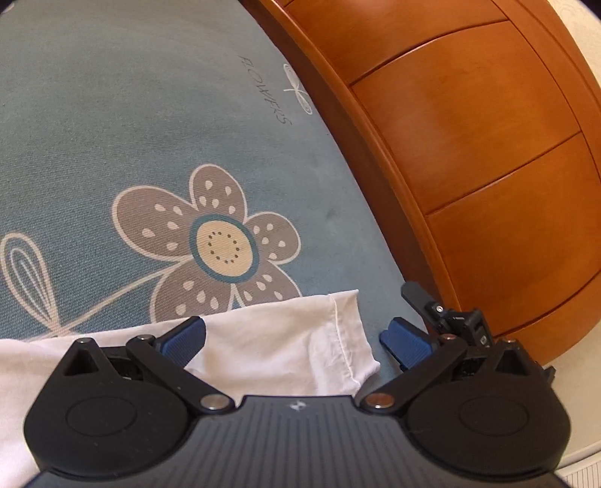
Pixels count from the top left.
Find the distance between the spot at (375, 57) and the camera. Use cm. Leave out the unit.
38.1
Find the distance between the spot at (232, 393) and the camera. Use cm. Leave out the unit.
15.1
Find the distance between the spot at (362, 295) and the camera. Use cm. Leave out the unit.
31.3
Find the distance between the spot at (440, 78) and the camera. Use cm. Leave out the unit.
34.5
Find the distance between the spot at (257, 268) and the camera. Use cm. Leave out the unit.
21.4
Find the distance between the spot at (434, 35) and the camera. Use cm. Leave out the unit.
32.5
